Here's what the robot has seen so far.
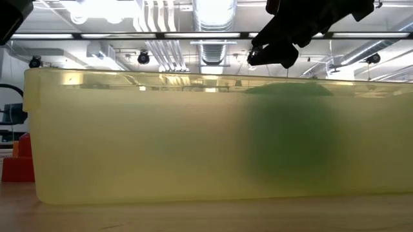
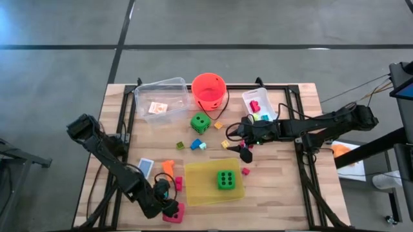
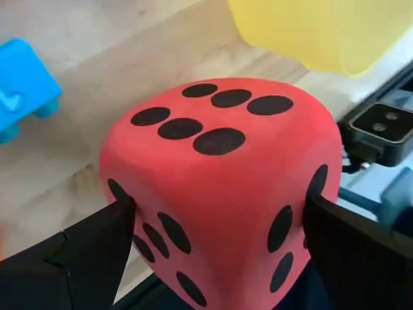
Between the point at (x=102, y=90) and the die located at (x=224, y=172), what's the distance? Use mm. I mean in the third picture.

Best guess: 80 millimetres.

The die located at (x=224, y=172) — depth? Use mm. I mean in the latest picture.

Roughly 80 millimetres from the viewpoint.

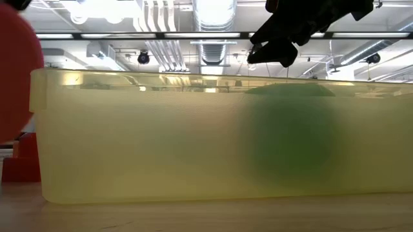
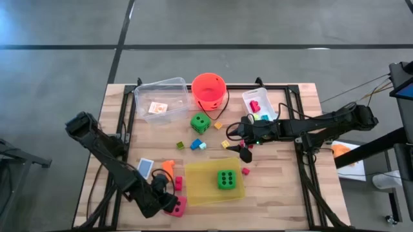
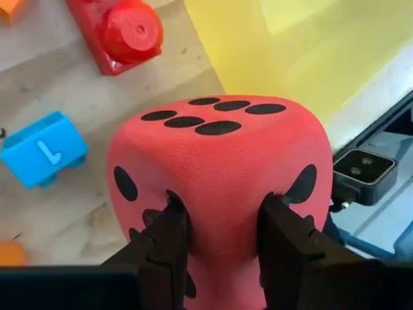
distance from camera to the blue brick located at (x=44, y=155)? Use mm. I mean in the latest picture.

120 millimetres or so.

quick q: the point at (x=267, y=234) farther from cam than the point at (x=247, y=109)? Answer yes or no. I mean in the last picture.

no

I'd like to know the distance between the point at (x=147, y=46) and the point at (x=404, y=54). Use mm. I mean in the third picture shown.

~259 millimetres

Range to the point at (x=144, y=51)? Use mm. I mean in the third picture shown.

Roughly 132 millimetres from the viewpoint.

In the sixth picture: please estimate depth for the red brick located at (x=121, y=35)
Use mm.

Roughly 122 millimetres.

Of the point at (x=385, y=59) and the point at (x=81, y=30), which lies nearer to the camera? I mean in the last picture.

The point at (x=81, y=30) is closer.

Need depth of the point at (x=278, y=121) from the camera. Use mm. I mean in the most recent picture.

Depth: 104 millimetres.

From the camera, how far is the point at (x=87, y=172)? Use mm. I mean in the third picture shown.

The camera is 139 millimetres from the point at (x=87, y=172).

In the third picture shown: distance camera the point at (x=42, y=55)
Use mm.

Around 109 millimetres.

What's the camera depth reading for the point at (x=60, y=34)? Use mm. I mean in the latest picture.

Close to 139 millimetres.

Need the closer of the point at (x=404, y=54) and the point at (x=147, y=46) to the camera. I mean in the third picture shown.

The point at (x=147, y=46) sits closer.

